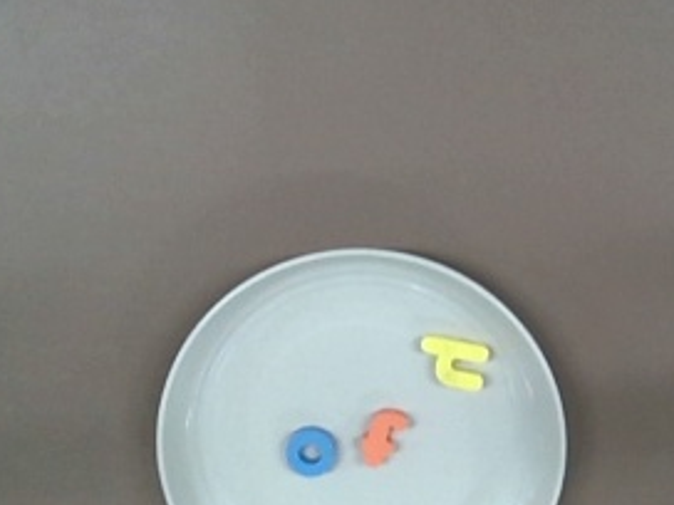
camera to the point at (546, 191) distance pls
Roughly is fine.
Roughly 46 centimetres
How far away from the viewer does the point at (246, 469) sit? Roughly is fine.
Roughly 49 centimetres
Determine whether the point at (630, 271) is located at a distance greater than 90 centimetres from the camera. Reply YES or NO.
NO
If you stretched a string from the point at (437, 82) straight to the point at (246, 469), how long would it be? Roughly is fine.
Roughly 22 centimetres
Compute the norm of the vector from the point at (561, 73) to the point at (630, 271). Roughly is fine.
Roughly 10 centimetres
